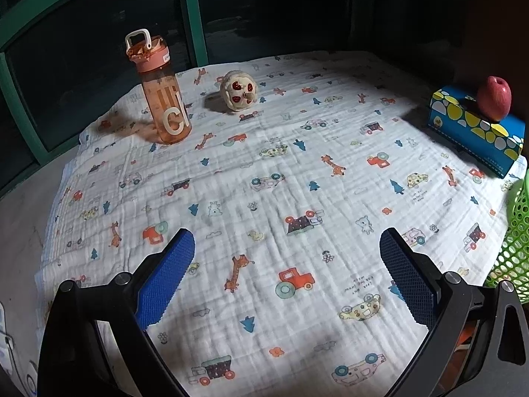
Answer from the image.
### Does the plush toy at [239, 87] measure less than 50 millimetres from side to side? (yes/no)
No.

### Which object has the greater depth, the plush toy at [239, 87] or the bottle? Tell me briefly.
I'd go with the plush toy.

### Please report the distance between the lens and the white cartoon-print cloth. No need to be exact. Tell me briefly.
Maybe 338 millimetres.

